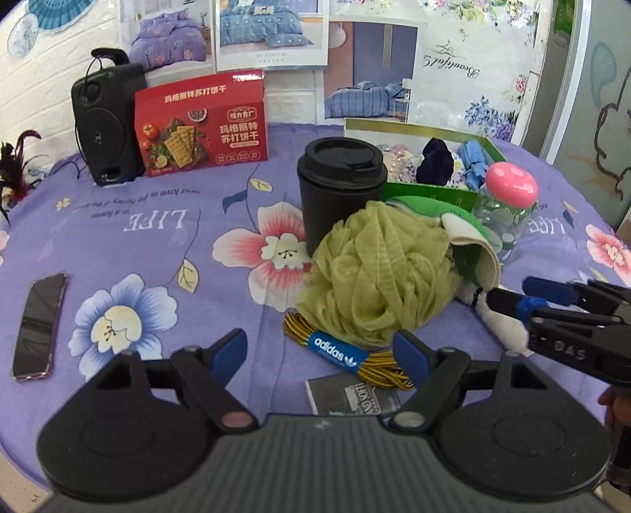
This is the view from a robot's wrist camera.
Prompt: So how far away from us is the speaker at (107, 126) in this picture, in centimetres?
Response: 36.1 cm

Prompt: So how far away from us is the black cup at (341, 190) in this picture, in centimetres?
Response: 24.1 cm

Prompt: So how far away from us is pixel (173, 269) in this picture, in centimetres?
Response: 30.0 cm

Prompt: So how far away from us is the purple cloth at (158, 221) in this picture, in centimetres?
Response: 35.8 cm

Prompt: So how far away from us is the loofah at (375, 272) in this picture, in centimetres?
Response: 18.5 cm

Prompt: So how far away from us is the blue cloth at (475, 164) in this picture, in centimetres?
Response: 43.6 cm

